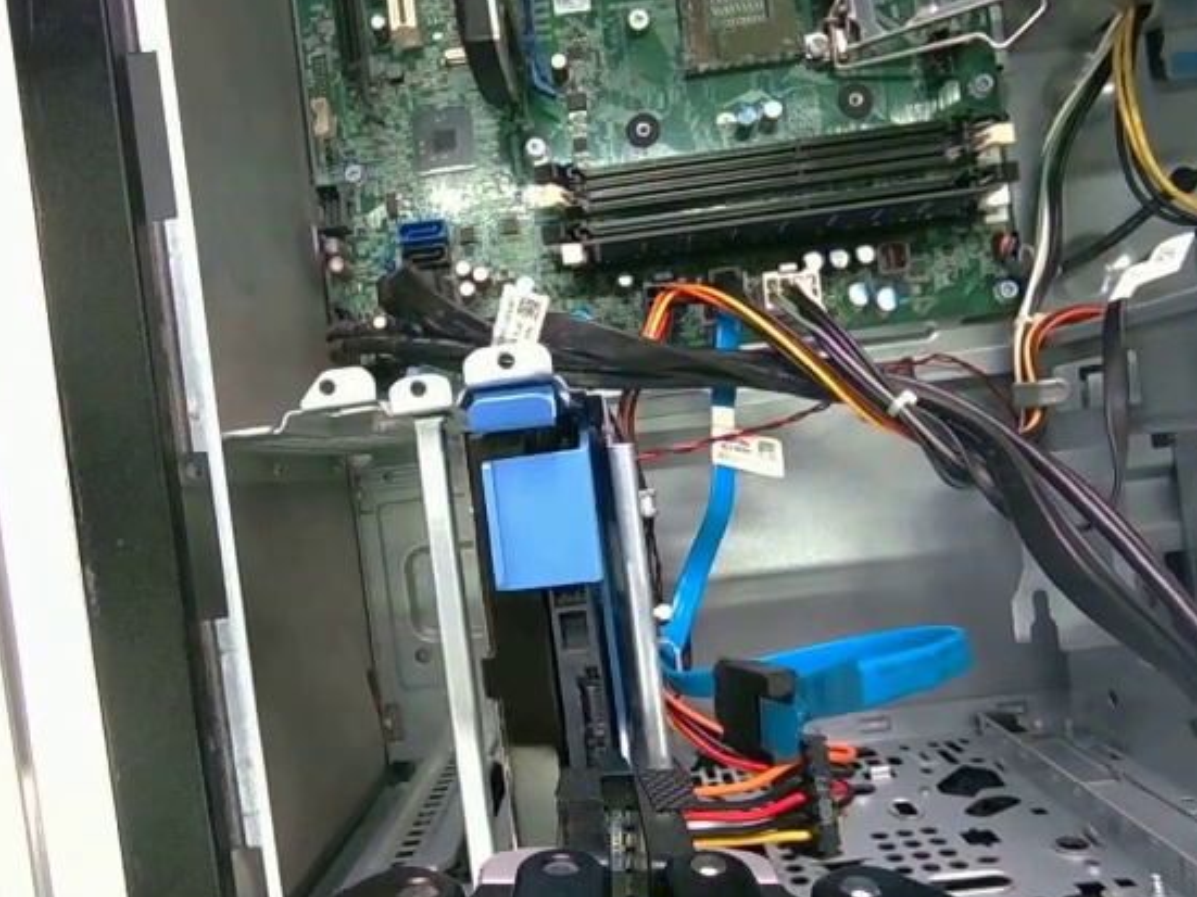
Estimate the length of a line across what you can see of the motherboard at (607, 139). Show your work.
Physical span ≈ 24.3 cm
Opposite edges: (311, 139), (1011, 139)
Span in pixels = 1011 - 311 = 700 px
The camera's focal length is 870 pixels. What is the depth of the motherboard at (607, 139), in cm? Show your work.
Depth = focal length · physical span / span in pixels = 870 · 24.3 / 700 = 30.2 cm
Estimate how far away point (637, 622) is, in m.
0.181
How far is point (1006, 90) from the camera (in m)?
0.309
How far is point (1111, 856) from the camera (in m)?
0.216
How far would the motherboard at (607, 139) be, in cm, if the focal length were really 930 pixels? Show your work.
Depth = focal length · physical span / span in pixels = 930 · 24.3 / 700 = 32.3 cm
